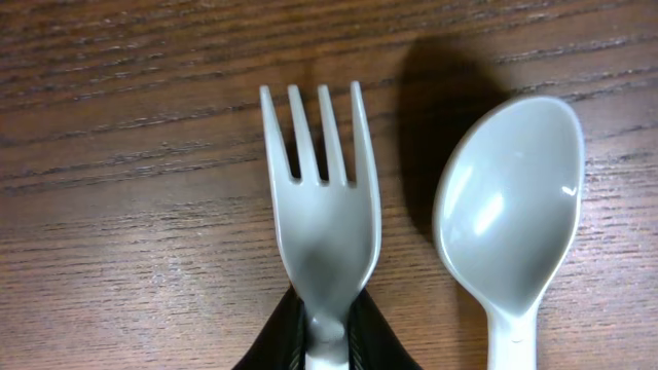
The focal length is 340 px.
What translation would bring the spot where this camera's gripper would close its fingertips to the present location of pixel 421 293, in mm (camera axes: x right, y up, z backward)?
(27, 3, -1)

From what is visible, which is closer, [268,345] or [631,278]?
[268,345]

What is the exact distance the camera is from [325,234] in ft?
0.27

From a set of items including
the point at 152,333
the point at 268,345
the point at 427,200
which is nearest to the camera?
the point at 268,345

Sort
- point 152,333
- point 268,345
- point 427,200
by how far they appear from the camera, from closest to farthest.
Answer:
point 268,345 < point 427,200 < point 152,333

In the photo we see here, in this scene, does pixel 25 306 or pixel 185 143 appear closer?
pixel 185 143

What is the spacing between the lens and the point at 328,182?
8.0cm

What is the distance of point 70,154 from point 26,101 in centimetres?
1.4

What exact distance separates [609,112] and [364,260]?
65 mm

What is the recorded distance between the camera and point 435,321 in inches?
3.98

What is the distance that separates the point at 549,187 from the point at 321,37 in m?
0.06

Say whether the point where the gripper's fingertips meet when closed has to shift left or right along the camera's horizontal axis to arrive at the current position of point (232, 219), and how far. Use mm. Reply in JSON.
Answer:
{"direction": "left", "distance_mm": 24}

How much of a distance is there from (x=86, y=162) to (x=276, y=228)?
0.05 m

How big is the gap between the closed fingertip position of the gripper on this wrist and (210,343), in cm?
4.3

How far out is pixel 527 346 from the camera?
0.10m

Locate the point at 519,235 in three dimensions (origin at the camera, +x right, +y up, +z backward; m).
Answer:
(0.044, -0.012, -0.077)

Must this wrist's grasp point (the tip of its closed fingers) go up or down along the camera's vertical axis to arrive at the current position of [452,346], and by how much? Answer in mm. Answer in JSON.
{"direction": "down", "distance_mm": 18}

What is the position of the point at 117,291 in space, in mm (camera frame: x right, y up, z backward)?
(-62, -31, -97)

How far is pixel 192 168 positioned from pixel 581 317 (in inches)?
4.70

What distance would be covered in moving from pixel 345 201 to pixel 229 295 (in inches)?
1.84

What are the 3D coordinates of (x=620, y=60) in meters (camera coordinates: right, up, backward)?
(0.060, 0.026, -0.068)

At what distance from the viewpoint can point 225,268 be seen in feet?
0.30

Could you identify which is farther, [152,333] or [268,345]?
[152,333]

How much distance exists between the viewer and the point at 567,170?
0.231 feet

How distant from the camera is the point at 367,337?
0.07 metres

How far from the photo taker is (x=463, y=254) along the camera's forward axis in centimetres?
7.9

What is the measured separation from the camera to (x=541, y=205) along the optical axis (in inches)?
2.92
